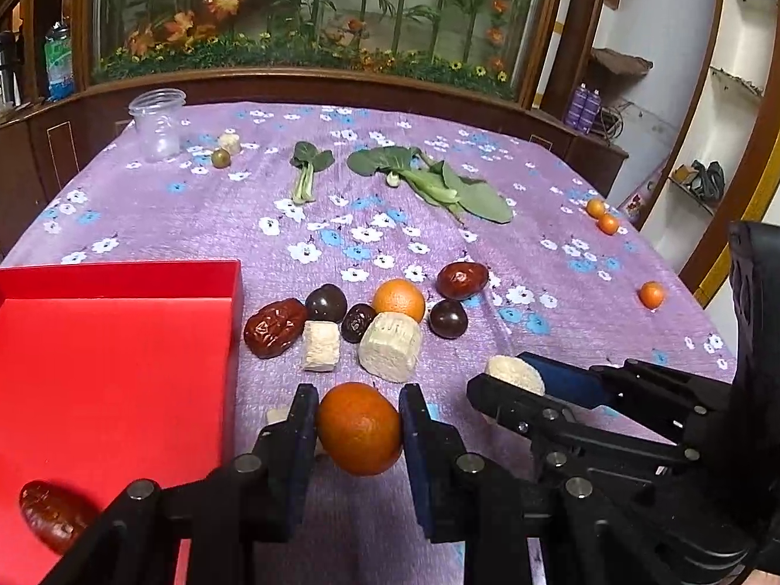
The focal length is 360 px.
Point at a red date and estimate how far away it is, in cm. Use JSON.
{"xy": [277, 325], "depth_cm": 20.6}
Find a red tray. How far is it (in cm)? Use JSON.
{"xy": [95, 377], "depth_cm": 17.5}
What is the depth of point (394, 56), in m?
1.140
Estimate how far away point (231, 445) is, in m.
0.157
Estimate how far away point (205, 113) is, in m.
0.538
